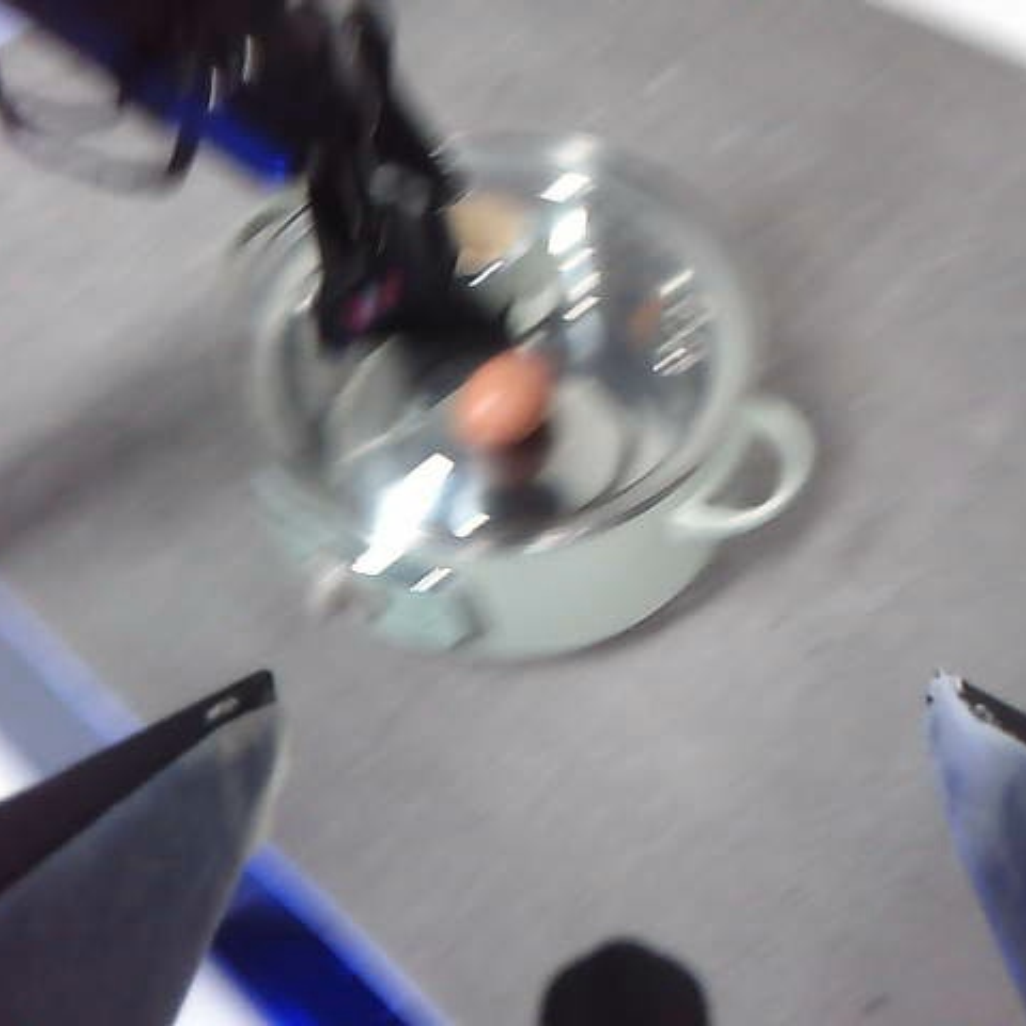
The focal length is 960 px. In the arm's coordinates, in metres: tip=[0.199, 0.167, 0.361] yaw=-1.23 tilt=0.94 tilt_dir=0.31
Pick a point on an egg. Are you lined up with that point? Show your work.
Egg: pixel (505, 396)
Spot straight below the gripper: (570, 983)
Gap right in the picture ~ -0.040 m
Gap up in the picture ~ 0.257 m
Picture right, in the arm's axes = (cos(yaw), sin(yaw)) = (cos(-1.23), sin(-1.23)) = (0.334, -0.942)
Picture up, in the arm's axes = (-sin(yaw), cos(yaw)) = (0.942, 0.334)
Move = gap right * picture right + gap up * picture up = -0.040 * (0.334, -0.942) + 0.257 * (0.942, 0.334) = (0.229, 0.124) m
Target = tip + move = (0.199, 0.167) + (0.229, 0.124) = (0.428, 0.291) m
Length of the move = sqrt(0.229**2 + 0.124**2) = 0.260 m
Lined up (within 0.02 m)? 0.260 >= 0.02, so no
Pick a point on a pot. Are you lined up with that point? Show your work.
Pot: pixel (548, 554)
Spot straight below the gripper: (570, 983)
Gap right in the picture ~ -0.014 m
Gap up in the picture ~ 0.145 m
Picture right, in the arm's axes = (cos(yaw), sin(yaw)) = (cos(-1.23), sin(-1.23)) = (0.334, -0.942)
Picture up, in the arm's axes = (-sin(yaw), cos(yaw)) = (0.942, 0.334)
Move = gap right * picture right + gap up * picture up = -0.014 * (0.334, -0.942) + 0.145 * (0.942, 0.334) = (0.132, 0.062) m
Target = tip + move = (0.199, 0.167) + (0.132, 0.062) = (0.331, 0.229) m
Length of the move = sqrt(0.132**2 + 0.062**2) = 0.146 m
Lined up (within 0.02 m)? 0.146 >= 0.02, so no
